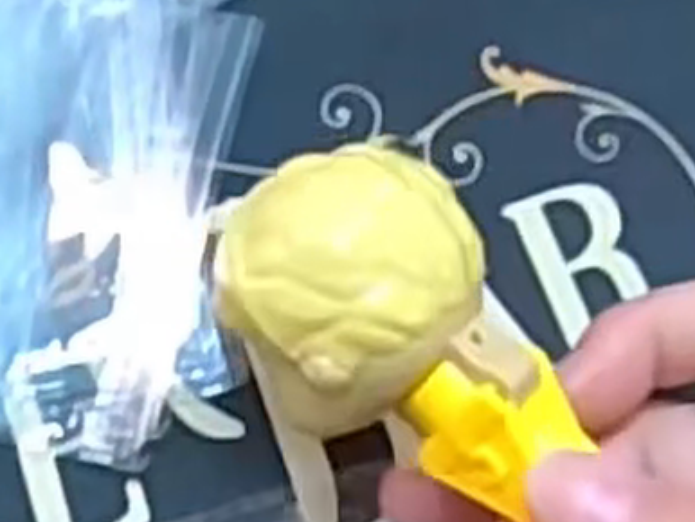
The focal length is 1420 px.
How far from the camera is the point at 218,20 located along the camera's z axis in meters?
0.30

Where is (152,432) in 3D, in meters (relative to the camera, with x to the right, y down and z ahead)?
(-0.038, 0.033, 0.282)

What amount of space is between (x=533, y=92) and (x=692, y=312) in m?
0.08

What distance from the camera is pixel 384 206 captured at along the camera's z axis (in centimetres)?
22.9

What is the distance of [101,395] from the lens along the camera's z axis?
286 millimetres

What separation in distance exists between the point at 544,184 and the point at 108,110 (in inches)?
3.75

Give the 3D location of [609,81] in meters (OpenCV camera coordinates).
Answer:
(0.058, -0.040, 0.312)

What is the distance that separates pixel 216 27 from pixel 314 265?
0.315 ft

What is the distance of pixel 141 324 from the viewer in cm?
28.8

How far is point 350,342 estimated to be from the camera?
0.23 meters

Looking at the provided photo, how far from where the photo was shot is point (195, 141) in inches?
11.70

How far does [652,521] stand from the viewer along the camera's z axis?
0.22 m

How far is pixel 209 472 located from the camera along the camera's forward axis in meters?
0.29

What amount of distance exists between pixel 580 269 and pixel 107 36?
11.5 cm

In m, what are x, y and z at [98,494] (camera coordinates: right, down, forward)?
(-0.049, 0.045, 0.285)

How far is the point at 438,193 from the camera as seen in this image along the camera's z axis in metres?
0.23

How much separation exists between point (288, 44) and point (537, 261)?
7.4 centimetres

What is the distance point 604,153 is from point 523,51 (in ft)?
0.10
